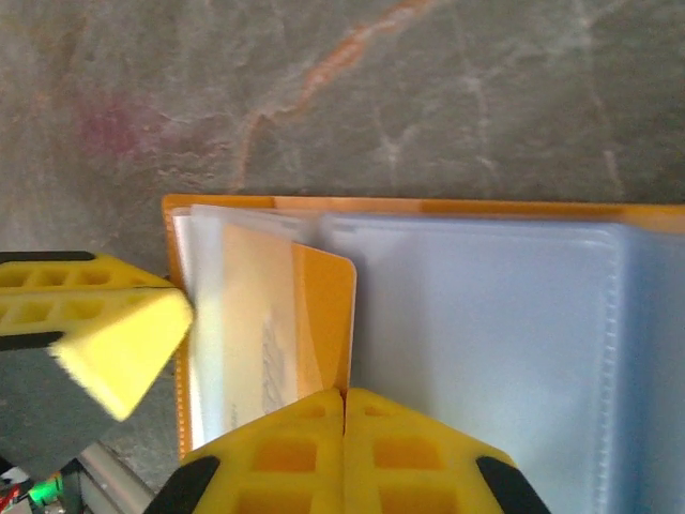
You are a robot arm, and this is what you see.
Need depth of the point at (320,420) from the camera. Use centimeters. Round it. 8
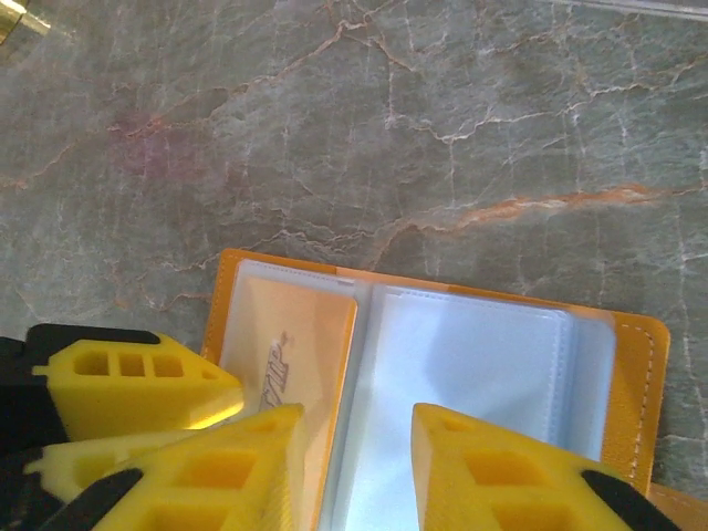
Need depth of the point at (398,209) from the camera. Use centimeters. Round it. 15
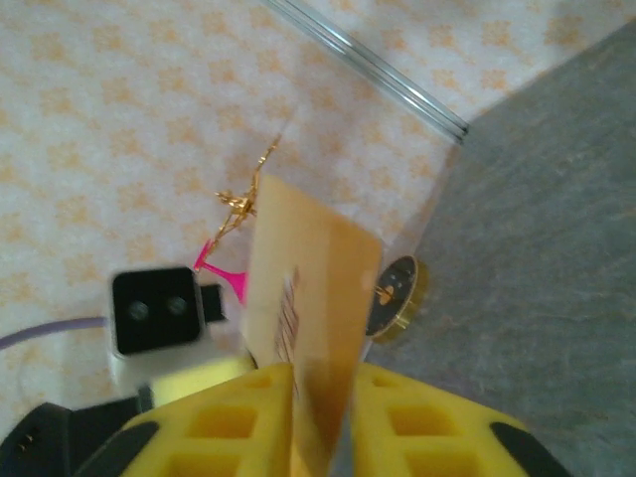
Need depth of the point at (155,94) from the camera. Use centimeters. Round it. 68
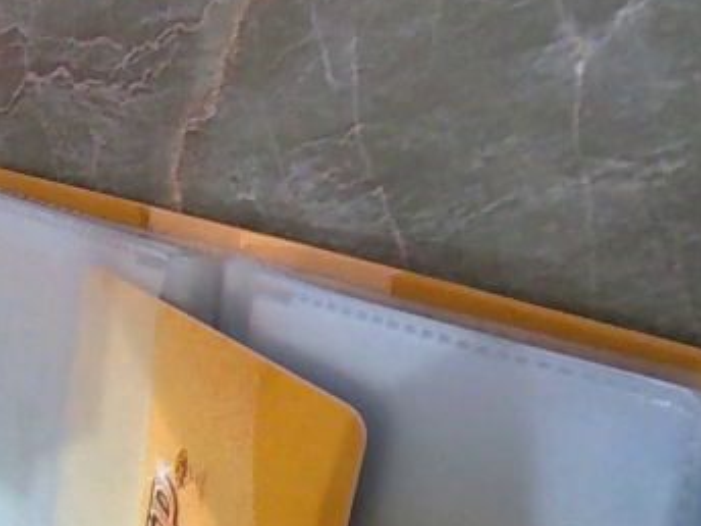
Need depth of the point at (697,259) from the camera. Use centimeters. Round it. 8
